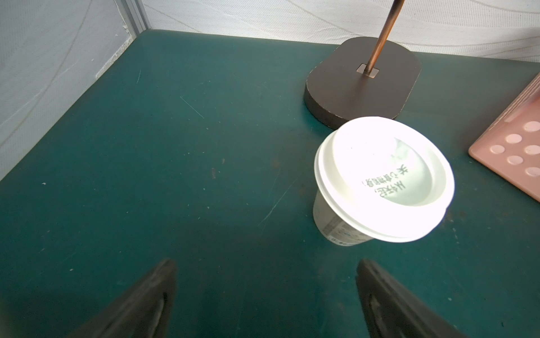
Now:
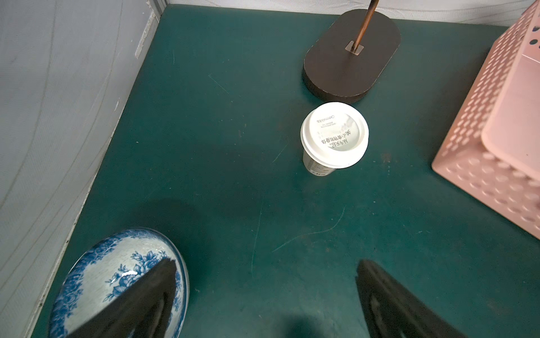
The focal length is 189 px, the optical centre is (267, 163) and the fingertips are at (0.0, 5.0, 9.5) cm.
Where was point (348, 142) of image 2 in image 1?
[406, 188]
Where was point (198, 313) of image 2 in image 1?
out of view
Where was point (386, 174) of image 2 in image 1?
[453, 243]
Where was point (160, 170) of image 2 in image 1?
[64, 234]
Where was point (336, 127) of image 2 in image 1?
[381, 159]
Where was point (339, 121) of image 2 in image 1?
[383, 147]
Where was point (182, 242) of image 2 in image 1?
out of view
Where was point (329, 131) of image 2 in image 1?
[368, 166]
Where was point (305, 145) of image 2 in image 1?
[325, 188]
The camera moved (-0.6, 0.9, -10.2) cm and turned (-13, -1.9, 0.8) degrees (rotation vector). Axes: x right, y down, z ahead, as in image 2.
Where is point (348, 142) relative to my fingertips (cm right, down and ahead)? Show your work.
Same point in image 1: (406, 188)
Lens distortion: small
Corrected for the turn = (406, 188) rotated by (13, 1.9, -0.8) degrees = (416, 143)
Shift in x = 416 − 348 = 68 px
Pixels from centre = 416 − 267 = 149 px
Depth = (focal length × move right − pixels from centre × move ahead) / shift = (189 × (-0.6) − 149 × (-10.2)) / 68 = (-113.4 − (-1519.8)) / 68 = 1406.4 / 68 = 20.7 cm
Right of the camera ≈ 8.9 cm
Down from the camera ≈ -2.1 cm
Offset = (right, down, depth) − fingertips = (8.9, -2.1, 20.7) − (0.0, 5.0, 9.5) = (8.9, -7.1, 11.2) cm
Between the fingers? no
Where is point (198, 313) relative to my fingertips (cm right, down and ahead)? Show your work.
Same point in image 1: out of view, so can't triangulate
Depth ≈ 20.7 cm
Right of the camera ≈ -7.5 cm
Down from the camera ≈ 15.4 cm
Offset = (right, down, depth) − fingertips = (-7.5, 15.4, 20.7) − (0.0, 5.0, 9.5) = (-7.5, 10.4, 11.2) cm
Between the fingers? no
